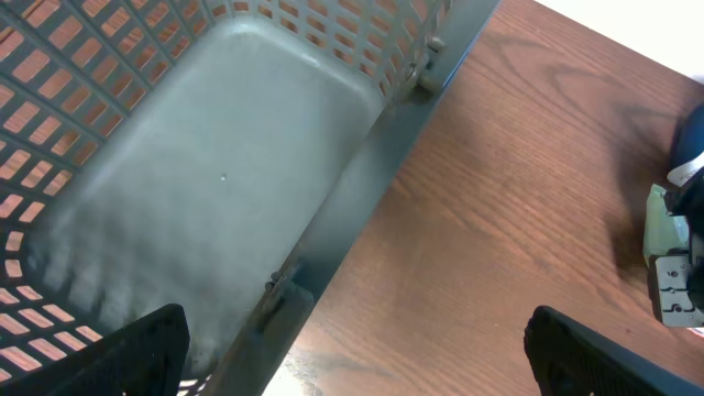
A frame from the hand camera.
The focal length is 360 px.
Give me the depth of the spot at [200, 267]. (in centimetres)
Around 36.0 centimetres.
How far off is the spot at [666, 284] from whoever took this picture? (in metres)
I'd estimate 0.319 metres.
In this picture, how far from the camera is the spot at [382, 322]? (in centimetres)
Depth: 38.3 centimetres.
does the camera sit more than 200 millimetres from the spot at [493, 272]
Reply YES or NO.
YES
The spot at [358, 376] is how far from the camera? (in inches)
Approximately 14.5 inches.
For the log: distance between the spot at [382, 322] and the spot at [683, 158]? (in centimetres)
Around 41.7 centimetres.
